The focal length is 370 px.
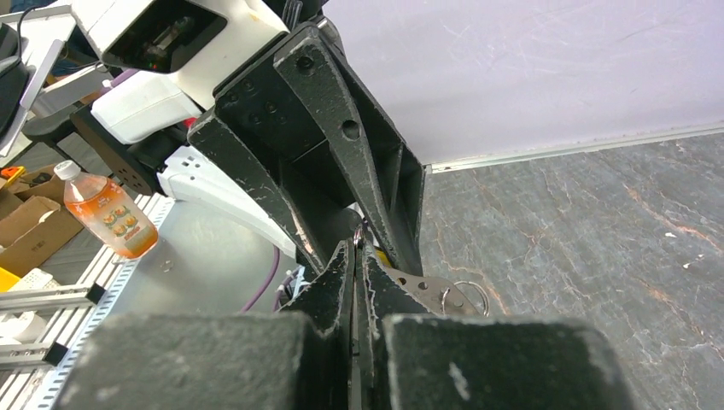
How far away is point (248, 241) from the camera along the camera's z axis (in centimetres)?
65.6

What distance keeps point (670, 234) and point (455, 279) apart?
0.278 m

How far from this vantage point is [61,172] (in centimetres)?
58.0

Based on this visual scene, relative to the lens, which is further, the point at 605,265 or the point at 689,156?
the point at 689,156

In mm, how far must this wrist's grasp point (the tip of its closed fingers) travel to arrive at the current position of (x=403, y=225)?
40

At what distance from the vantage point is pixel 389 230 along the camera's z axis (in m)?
0.165

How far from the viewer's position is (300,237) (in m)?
0.176

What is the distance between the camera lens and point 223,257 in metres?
0.642

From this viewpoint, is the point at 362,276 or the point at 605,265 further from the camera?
the point at 605,265

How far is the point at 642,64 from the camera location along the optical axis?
1.891ft

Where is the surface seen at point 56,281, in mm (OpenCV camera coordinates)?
(-1643, 407, 1980)

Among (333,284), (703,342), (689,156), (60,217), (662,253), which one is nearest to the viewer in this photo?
(333,284)

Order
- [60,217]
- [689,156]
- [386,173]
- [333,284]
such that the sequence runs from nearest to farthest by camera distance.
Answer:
[333,284] → [386,173] → [689,156] → [60,217]

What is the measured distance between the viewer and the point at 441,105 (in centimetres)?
65.7

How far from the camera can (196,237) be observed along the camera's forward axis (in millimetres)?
697

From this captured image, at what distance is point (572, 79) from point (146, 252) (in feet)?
2.685

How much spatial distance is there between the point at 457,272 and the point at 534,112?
34.3 cm

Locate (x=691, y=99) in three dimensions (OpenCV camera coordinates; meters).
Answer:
(0.552, -0.178, 0.611)

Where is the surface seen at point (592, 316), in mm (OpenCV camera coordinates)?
(269, 128, 424)

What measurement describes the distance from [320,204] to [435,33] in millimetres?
474

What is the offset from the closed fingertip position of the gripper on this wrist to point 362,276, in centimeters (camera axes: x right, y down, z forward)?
(0.2, 0.3, -4.5)

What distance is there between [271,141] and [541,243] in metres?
0.443

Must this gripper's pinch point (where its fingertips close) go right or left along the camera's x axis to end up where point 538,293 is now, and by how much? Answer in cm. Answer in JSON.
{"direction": "right", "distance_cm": 22.4}

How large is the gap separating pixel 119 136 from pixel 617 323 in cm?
59.6

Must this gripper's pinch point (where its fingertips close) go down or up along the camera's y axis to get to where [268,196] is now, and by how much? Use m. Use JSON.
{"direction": "up", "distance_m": 0.021}

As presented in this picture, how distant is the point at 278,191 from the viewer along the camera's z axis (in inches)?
6.97

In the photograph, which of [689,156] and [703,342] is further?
[689,156]
